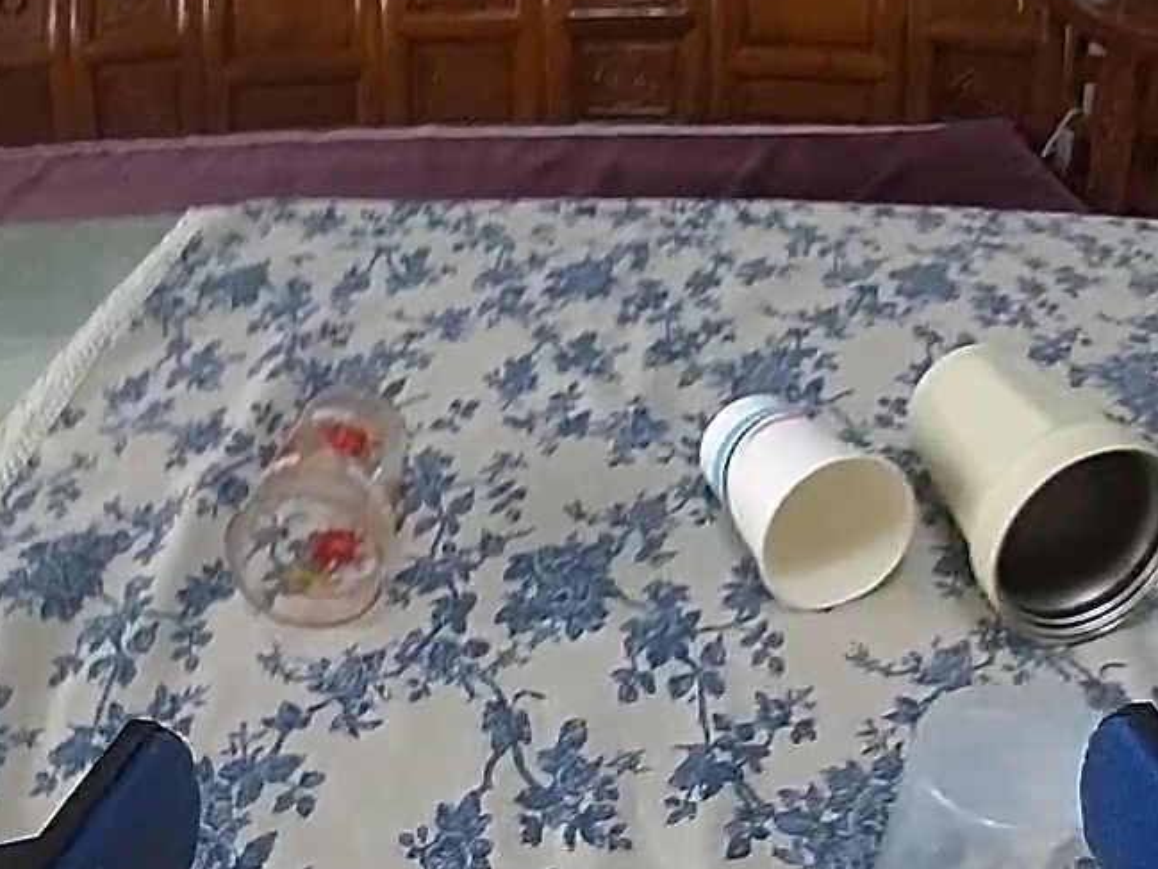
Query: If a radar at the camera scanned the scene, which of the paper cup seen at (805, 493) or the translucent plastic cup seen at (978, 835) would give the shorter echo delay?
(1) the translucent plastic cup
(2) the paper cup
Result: (1) the translucent plastic cup
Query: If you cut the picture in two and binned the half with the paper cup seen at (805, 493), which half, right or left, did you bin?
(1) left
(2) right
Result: (2) right
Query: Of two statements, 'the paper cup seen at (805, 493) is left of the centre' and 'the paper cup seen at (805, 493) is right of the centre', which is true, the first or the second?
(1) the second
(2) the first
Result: (1) the second
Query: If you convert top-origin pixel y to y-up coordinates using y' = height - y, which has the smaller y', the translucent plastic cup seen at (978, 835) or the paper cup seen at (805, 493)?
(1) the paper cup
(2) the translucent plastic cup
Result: (2) the translucent plastic cup
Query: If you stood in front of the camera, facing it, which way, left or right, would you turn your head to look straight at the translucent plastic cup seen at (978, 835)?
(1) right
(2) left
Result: (2) left
